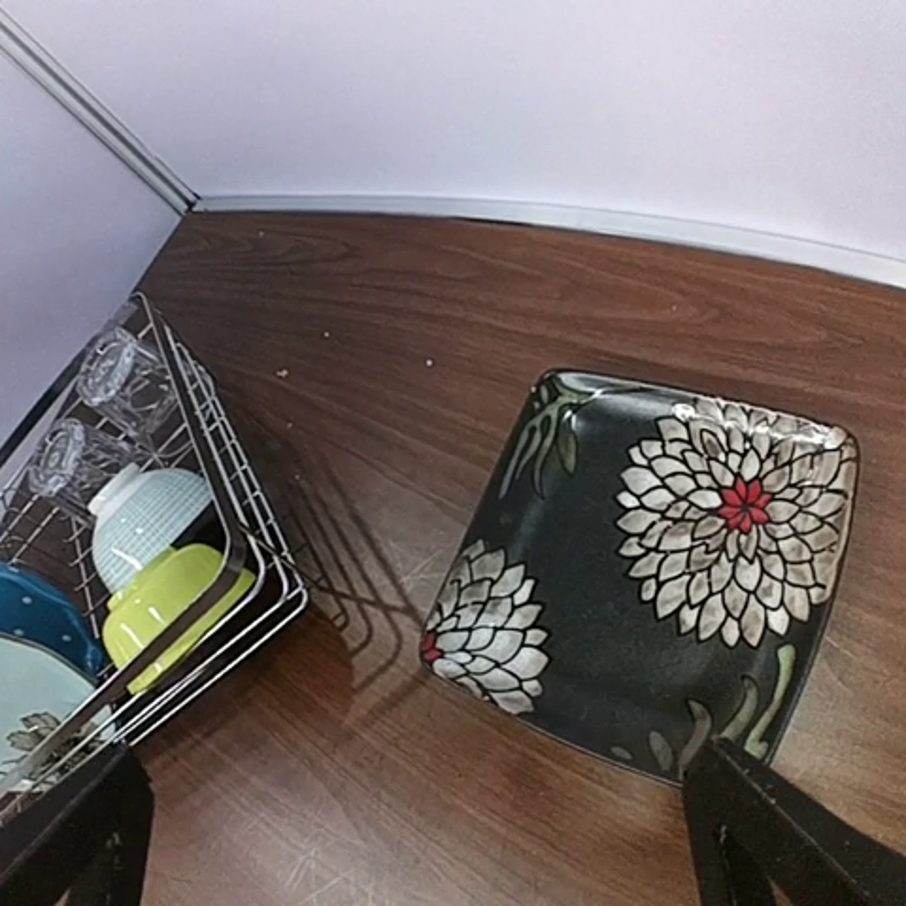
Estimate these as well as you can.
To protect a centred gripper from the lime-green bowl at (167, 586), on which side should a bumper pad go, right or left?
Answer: left
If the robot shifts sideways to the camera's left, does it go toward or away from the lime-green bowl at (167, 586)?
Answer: toward
